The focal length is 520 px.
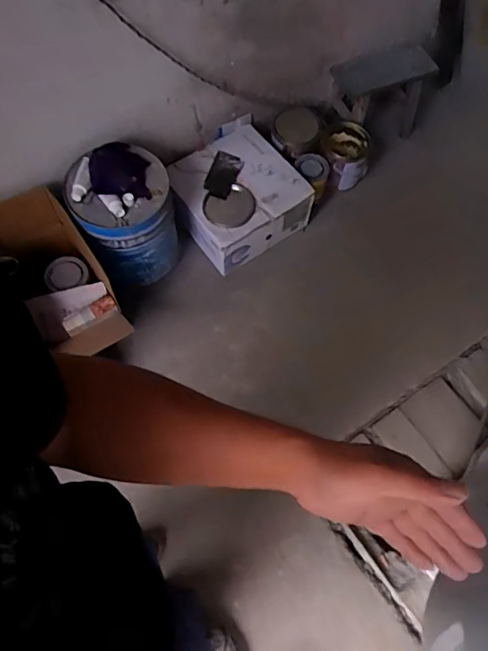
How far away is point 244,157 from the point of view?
150.6 cm

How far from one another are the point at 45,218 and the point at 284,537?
100.8cm

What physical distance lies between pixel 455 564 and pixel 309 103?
1.57m

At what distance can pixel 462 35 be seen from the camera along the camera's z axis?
6.100 feet

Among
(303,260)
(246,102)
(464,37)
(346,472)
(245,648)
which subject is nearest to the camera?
(346,472)

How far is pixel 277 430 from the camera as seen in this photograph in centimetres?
41.0

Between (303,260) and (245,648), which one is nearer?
(245,648)

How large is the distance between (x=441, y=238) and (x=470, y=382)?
506mm

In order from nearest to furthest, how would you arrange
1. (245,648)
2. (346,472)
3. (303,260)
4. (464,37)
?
(346,472) < (245,648) < (303,260) < (464,37)

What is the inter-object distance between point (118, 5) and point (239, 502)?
1138 mm

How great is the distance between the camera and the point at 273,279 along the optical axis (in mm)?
1607

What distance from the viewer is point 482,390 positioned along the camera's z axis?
1492 millimetres

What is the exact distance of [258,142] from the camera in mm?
1521

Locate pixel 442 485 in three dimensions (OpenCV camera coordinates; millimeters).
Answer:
(138, 112, 364)

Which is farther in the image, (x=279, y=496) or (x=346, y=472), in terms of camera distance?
(x=279, y=496)

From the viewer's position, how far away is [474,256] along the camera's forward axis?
5.758ft

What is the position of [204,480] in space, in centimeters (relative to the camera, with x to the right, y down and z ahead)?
(-3.2, 12.3, 41.5)

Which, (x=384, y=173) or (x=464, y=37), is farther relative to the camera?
(x=464, y=37)

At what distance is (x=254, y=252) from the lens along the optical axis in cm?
155.0

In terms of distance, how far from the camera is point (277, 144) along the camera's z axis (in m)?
1.54

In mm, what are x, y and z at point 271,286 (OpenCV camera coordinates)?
(84, -120, 1605)

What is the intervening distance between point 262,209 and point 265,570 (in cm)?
94.0

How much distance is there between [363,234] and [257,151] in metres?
0.46
